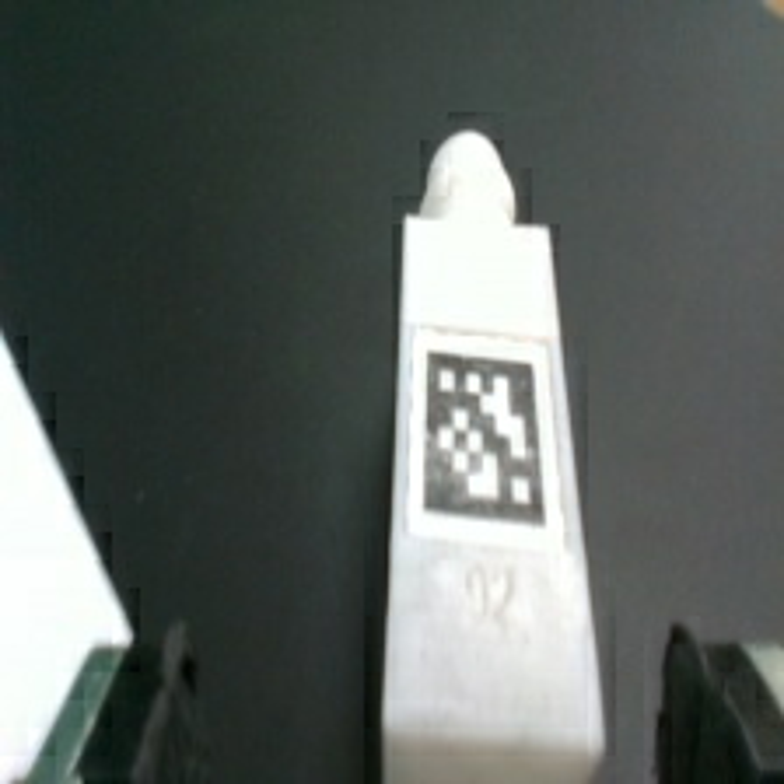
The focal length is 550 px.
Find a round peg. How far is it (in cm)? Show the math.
Position in the image: (474, 166)
Edge pixels: (428, 172), (508, 180)
Apparent size = √((508 − 428)² + (180 − 172)²) = 80 px
Real size ≈ 1.9 cm
Distance = focal length × real size ÷ apparent size = 550 × 1.9 ÷ 80 = 13.1 cm
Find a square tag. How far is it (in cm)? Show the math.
Position in the image: (481, 439)
Edge pixels: (411, 435), (554, 435)
Apparent size = 554 − 411 = 143 px
Real size ≈ 2.5 cm
Distance = focal length × real size ÷ apparent size = 550 × 2.5 ÷ 143 = 9.6 cm
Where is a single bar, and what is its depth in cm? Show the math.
Position in the image: (474, 526)
Edge pixels: (397, 458), (572, 458)
Apparent size = 572 − 397 = 175 px
Real size ≈ 3.0 cm
Distance = focal length × real size ÷ apparent size = 550 × 3.0 ÷ 175 = 9.4 cm
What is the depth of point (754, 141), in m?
0.18
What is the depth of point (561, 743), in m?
0.08
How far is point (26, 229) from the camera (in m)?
0.16
